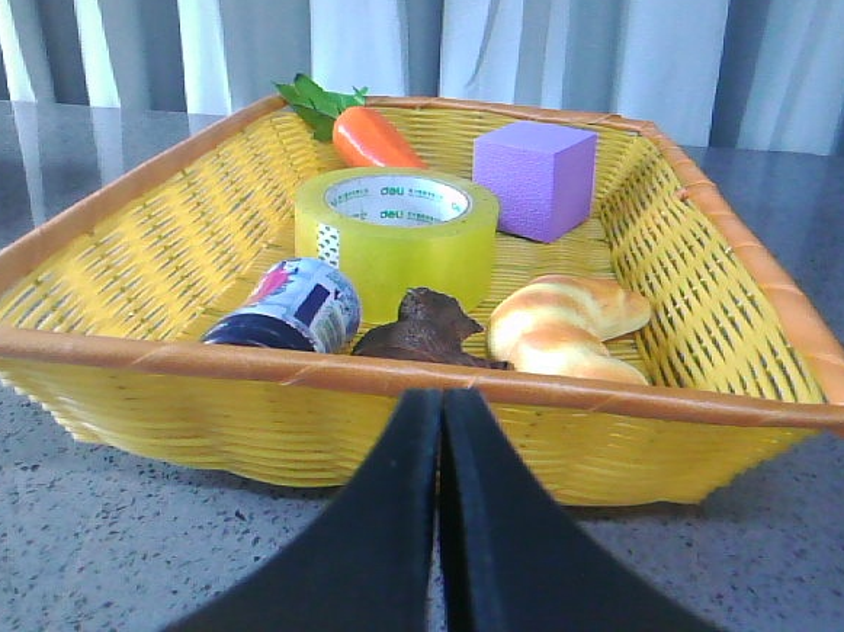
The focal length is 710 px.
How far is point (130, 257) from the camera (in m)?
0.313
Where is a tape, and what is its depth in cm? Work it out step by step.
Position in the image: (397, 236)
Opposite edges: (295, 246), (496, 246)
Span in pixels = 496 - 295 = 201 px
True span ~ 10.4 cm
Distance from the camera = focal length * true span / span in pixels = 710 * 10.4 / 201 = 36.7 cm
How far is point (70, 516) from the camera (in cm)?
25.3
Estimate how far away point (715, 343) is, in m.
0.291
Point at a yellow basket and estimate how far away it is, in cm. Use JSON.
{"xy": [735, 262], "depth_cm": 30.7}
